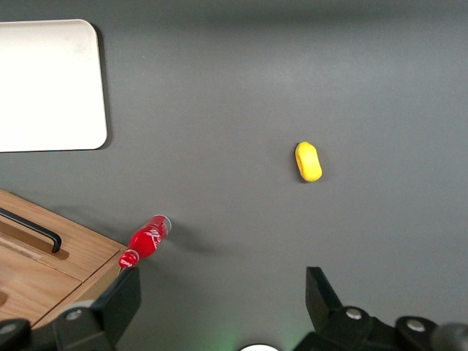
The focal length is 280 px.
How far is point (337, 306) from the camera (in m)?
0.102
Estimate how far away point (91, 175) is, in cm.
63.5
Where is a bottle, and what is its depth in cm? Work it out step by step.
Location: (148, 237)
Edges: (135, 233), (153, 251)
Apparent size = sqrt((153 - 135)^2 + (251 - 233)^2) = 25 px
Real size: about 5.0 cm
Distance = focal length * real size / apparent size = 280 * 5.0 / 25 = 56.0 cm
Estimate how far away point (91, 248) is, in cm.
58.9
